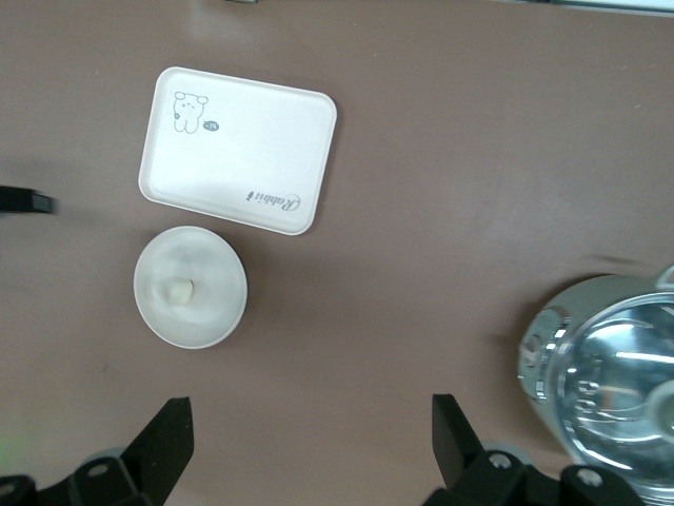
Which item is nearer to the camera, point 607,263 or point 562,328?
point 562,328

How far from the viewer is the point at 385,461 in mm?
637

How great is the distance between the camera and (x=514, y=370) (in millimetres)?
594

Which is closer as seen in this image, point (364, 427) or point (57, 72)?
point (364, 427)

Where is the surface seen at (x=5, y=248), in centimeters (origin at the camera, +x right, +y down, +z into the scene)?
(-62.1, -1.2, 75.1)

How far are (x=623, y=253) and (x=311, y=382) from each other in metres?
0.494

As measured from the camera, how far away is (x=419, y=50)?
59.4cm

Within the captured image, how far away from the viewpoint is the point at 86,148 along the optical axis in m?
0.707

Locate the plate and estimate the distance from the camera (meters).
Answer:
(211, 316), 0.672 meters

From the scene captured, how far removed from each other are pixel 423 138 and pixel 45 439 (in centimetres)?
86.6

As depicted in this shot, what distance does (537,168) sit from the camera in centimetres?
57.3

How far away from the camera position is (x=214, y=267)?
2.187ft

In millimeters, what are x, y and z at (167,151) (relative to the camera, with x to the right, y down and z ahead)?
(-285, -172, 674)

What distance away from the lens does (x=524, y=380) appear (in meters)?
0.525

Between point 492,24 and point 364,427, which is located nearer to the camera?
point 492,24

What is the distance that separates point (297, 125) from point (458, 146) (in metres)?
0.245

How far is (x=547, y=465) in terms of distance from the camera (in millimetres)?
591

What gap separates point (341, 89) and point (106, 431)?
723 millimetres
